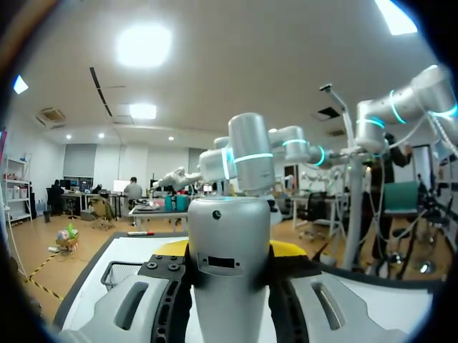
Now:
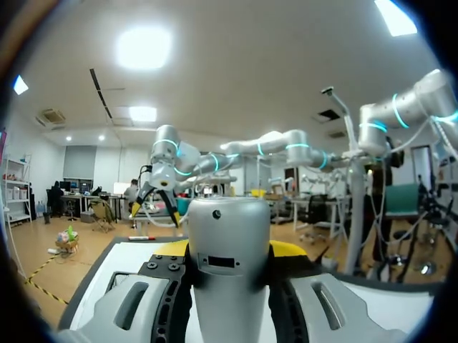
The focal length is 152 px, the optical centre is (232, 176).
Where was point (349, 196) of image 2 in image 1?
[348, 193]
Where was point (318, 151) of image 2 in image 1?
[315, 147]
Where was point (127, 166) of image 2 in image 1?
[126, 164]
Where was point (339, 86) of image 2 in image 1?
[337, 83]
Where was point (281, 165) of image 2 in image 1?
[281, 162]
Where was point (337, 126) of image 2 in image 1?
[337, 124]
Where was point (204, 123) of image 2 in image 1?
[203, 121]
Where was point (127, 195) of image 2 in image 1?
[126, 192]
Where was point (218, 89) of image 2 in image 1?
[218, 87]
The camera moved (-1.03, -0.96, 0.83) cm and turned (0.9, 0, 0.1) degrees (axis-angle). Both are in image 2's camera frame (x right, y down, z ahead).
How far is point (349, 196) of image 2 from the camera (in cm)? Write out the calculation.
Same point in image 1: (348, 193)
Lens distortion: too large to triangulate
Depth by eye ≈ 321.0 cm
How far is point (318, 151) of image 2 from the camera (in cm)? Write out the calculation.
Same point in image 1: (315, 147)
Lens distortion: too large to triangulate
Depth by eye ≈ 75.9 cm
